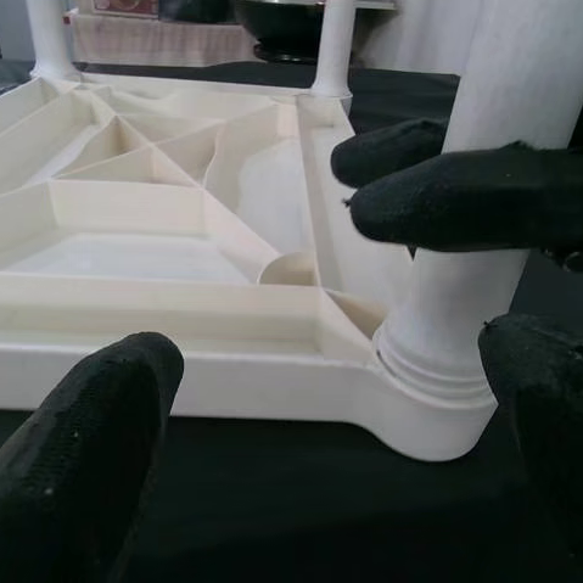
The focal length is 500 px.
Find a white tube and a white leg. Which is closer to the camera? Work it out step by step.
White tube: at (536, 50), depth ≈ 12.7 cm
White leg: at (331, 84), depth ≈ 58.1 cm
Compare the depths: 12.7 < 58.1
Closer to the camera: white tube
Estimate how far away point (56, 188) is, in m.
0.293
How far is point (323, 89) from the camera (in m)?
0.583
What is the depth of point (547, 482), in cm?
7.7
